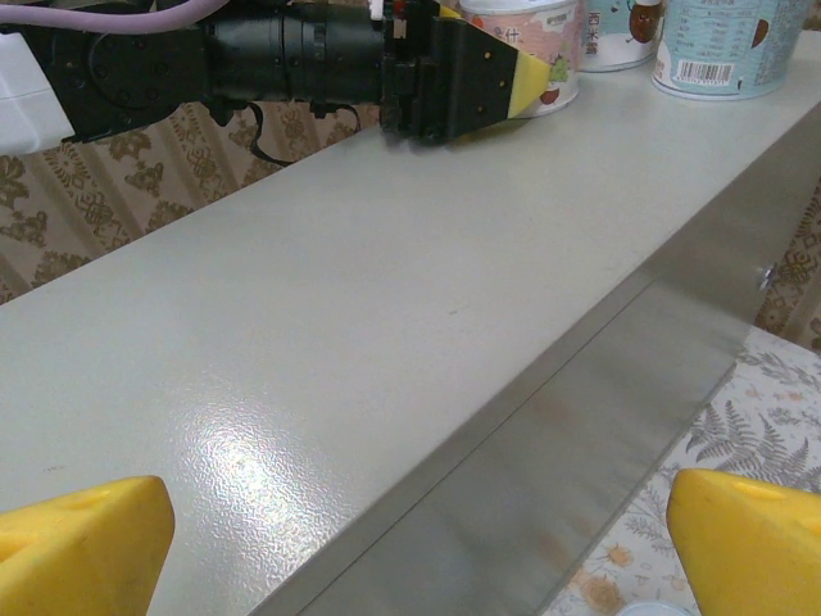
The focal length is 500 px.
in-plane offset from the tool axis to the white-lidded can at x=620, y=39:
Right 14.1cm, up 9.4cm.
jaw alignment to the part-hidden can at x=725, y=50:
Right 17.5cm, up 8.5cm.
the part-hidden can at x=725, y=50 ahead of fingertips along the gripper's axis:
24.2cm.
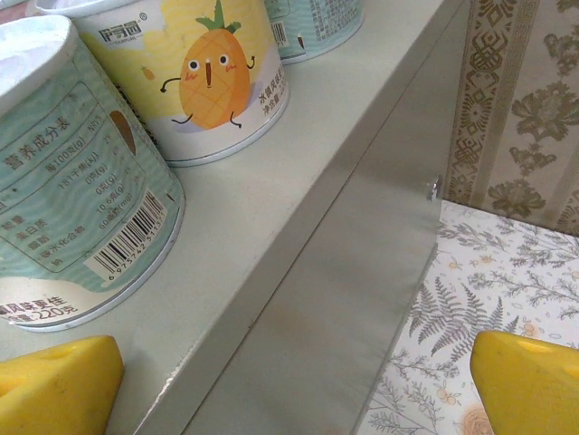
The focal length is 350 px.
in-plane offset from the tool axis to the pale blue-labelled can at x=308, y=27:
Right 0.7cm, up 8.2cm.
the pale blue-labelled can at x=308, y=27 ahead of fingertips along the gripper's axis:
11.3cm.
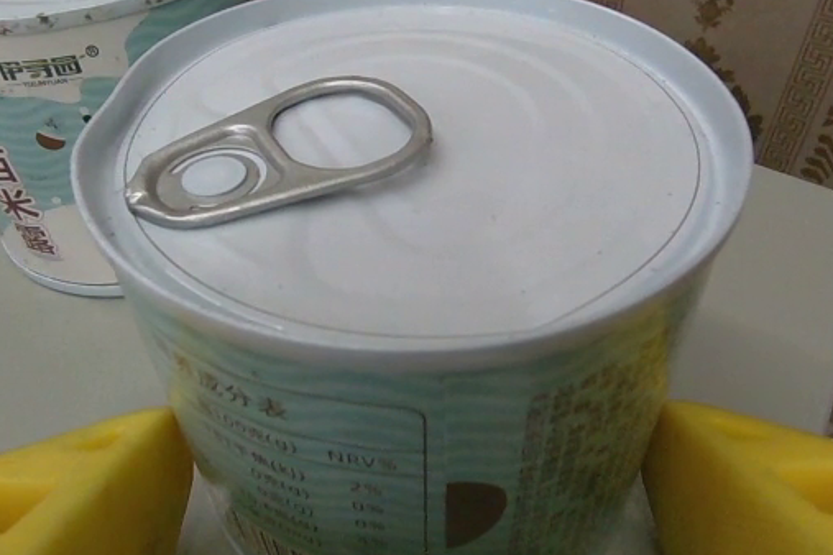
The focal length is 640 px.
in-plane offset from the tool axis to the part-hidden can at x=18, y=10:
Left 6.3cm, up 5.5cm.
the part-hidden can at x=18, y=10 ahead of fingertips along the gripper's axis:
3.5cm.
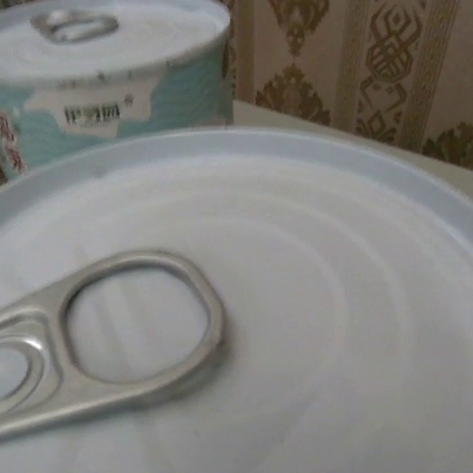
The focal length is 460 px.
in-plane offset from the tool axis to the can at x=63, y=76:
Left 3.9cm, up 7.0cm.
the label at x=93, y=110 ahead of fingertips along the gripper's axis:
4.3cm.
